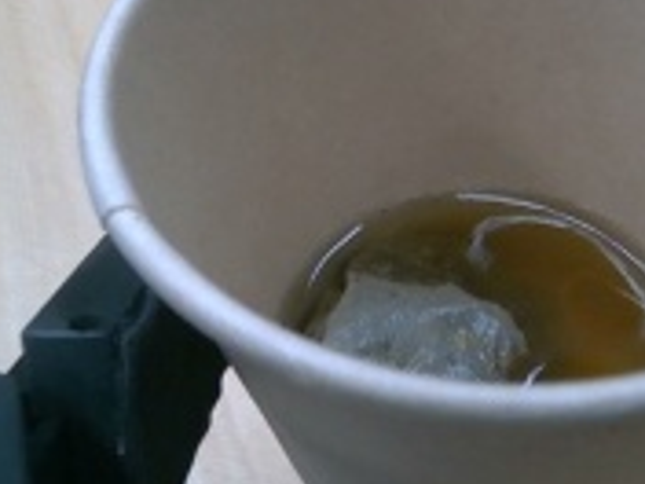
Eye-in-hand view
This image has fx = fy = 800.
How much distance separates the camera from the paper cup near (507, 229)? (Unit: millimeters) Tell me briefly.
Answer:
133mm or so.
how far away is the surface at (265, 482) from the camera in this shot
(Unit: millimeters) Answer in a sentence.
Answer:
That's 170mm.
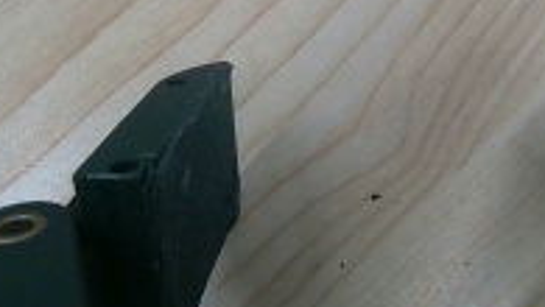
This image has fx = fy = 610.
How much distance separates the camera from the surface at (507, 297)? (Unit: millimeters) Tell me briefly.
Answer:
94mm or so.
how far away is the surface at (306, 76) from the camera in this shot
(Unit: millimeters) Answer in a sentence.
Answer:
That's 115mm.
